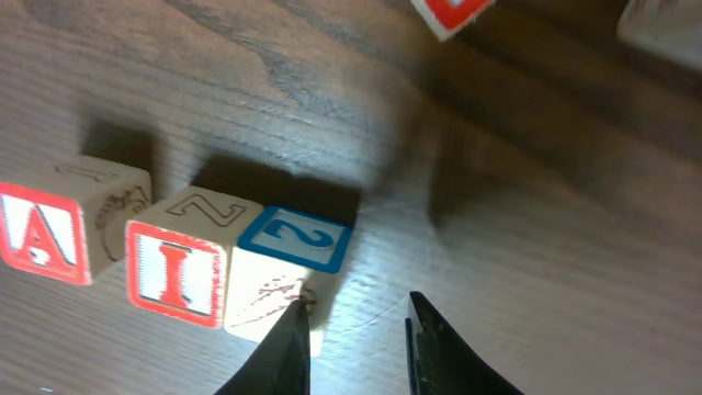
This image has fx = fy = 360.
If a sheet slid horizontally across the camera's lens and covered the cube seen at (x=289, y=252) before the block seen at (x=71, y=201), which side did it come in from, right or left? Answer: right
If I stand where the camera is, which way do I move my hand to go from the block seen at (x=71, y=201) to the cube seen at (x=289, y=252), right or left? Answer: right
